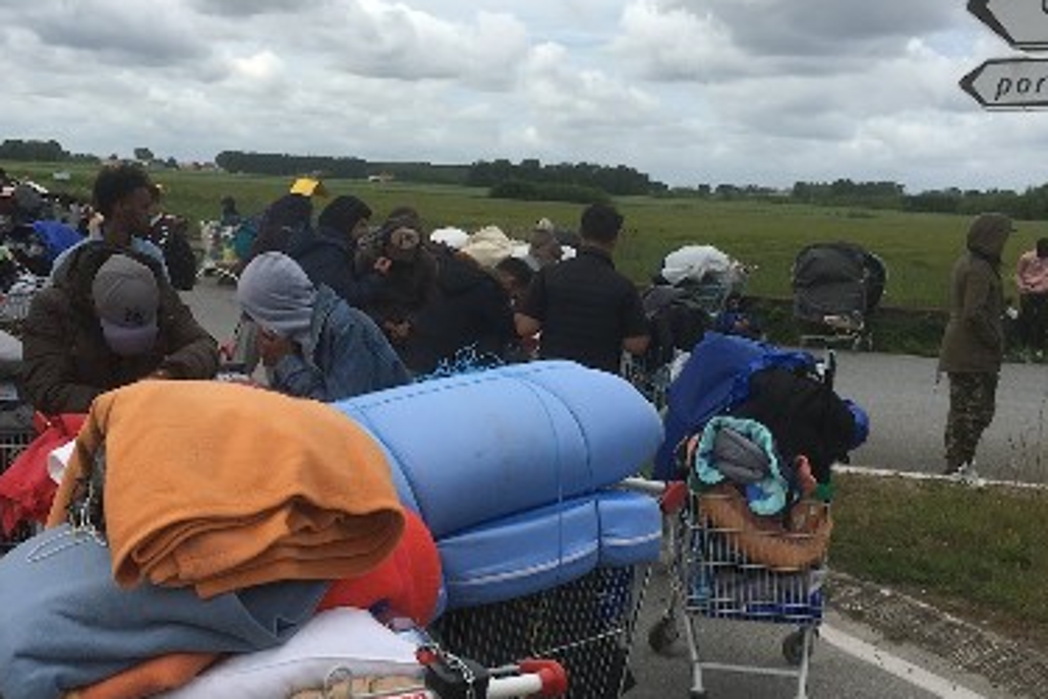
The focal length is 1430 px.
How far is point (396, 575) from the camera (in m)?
3.176
